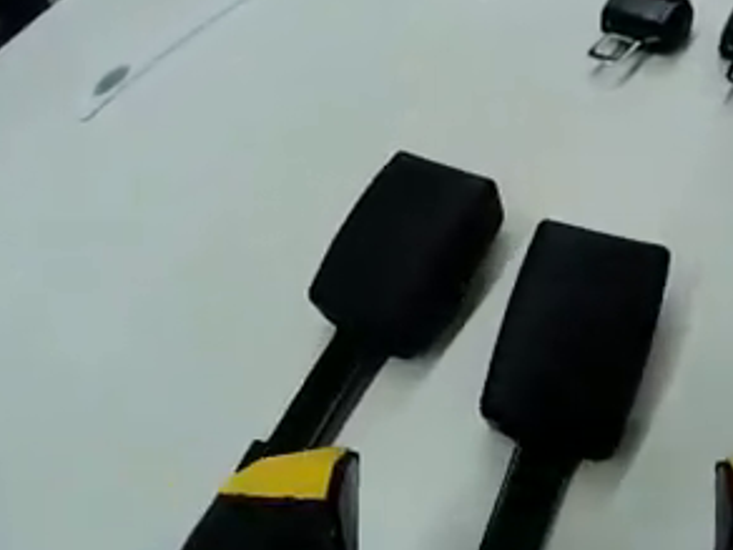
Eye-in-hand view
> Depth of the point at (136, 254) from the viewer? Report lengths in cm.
Around 26.7 centimeters.
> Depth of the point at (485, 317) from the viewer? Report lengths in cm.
Around 19.5 centimeters.
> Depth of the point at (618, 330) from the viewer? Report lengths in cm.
Around 14.7 centimeters.
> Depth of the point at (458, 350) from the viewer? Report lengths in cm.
Around 19.1 centimeters.
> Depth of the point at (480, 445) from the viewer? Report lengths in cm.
Around 16.9 centimeters.
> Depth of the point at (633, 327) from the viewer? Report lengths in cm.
Around 14.7 centimeters.
